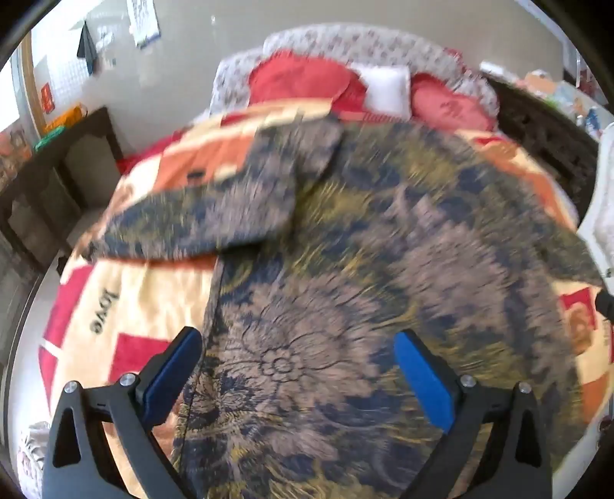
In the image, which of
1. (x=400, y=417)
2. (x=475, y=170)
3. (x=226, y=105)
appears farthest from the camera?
(x=226, y=105)

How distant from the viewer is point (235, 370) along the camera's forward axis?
0.17m

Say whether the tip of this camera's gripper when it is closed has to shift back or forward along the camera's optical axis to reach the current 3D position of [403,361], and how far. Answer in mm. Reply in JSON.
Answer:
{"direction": "back", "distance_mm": 32}

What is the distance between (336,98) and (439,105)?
44.0 centimetres

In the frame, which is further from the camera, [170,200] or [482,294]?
[170,200]

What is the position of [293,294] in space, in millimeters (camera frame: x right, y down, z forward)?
(-3, 30, 210)

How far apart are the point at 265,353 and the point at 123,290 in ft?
0.59

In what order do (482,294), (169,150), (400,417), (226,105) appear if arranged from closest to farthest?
(400,417)
(482,294)
(169,150)
(226,105)

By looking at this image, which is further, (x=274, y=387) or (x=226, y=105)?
(x=226, y=105)

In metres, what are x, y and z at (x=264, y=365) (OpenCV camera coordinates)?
(-0.026, 0.082, 0.172)

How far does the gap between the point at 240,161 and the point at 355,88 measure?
1.773ft

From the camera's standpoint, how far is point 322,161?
11.41 inches

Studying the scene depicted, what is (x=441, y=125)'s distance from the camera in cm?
63.7

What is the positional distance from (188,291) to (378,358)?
188mm

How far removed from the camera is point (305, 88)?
1.950ft

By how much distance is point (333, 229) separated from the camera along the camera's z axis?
25.1cm

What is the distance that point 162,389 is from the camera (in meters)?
0.07

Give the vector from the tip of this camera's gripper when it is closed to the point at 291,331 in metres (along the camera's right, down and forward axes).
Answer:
(-0.005, 0.023, 0.058)

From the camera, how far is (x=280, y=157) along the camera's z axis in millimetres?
285

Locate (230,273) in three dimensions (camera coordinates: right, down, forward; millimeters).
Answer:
(-66, 12, 226)

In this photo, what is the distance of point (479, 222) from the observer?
232 millimetres

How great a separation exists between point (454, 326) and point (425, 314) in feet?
0.10

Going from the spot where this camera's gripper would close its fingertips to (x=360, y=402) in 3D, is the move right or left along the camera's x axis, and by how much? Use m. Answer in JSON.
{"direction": "right", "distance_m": 0.046}

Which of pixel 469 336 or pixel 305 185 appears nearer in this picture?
pixel 469 336

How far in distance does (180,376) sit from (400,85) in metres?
0.98

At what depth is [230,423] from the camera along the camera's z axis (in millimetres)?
141

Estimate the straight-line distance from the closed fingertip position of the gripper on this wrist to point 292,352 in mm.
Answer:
60
